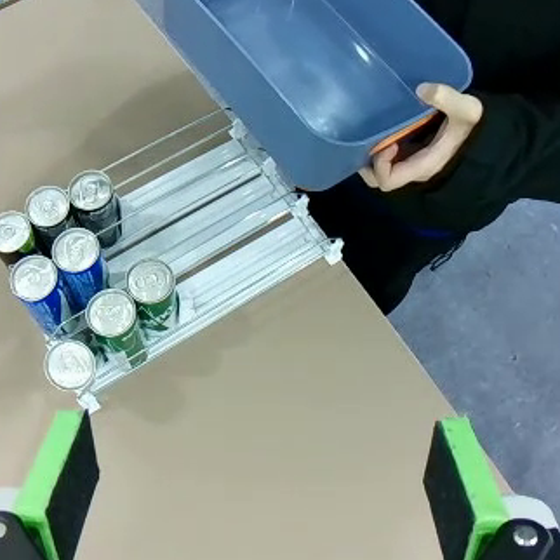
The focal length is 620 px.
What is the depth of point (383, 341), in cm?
77.3
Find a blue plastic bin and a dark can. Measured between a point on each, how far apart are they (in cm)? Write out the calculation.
Blue plastic bin: at (312, 44), depth ≈ 63.7 cm
Dark can: at (96, 204), depth ≈ 69.0 cm
Gap in the image plane ≈ 29.2 cm
Depth gap = 69.0 - 63.7 = 5.3 cm
Total distance = √(gap in the image plane² + depth gap²) = √(29.2² + 5.3²) = 29.7 cm
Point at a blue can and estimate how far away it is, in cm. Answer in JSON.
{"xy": [33, 279], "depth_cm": 62.9}
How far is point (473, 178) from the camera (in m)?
0.558
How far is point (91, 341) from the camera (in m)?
0.714
